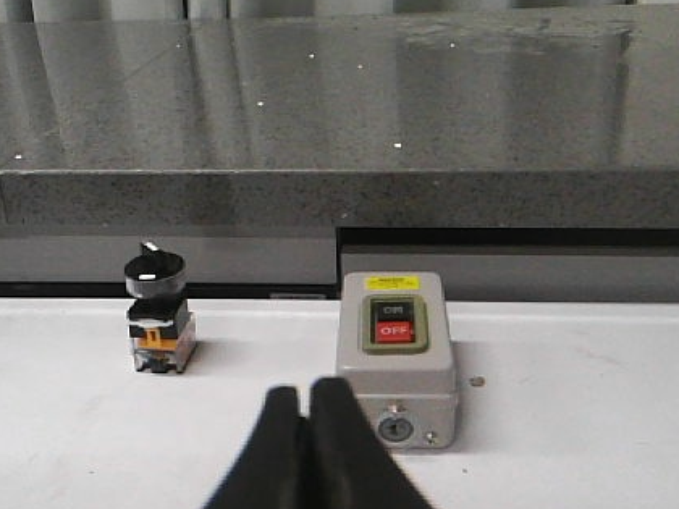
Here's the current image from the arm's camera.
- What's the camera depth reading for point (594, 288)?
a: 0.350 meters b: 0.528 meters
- b
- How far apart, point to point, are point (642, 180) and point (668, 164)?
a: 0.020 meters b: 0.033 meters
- a
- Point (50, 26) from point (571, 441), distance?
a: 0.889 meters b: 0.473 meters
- a
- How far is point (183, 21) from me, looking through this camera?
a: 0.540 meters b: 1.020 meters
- b
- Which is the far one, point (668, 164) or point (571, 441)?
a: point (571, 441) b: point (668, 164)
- b
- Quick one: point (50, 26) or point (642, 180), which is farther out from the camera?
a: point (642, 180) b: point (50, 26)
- b
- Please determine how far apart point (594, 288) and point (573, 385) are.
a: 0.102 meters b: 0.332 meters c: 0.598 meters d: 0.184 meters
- a
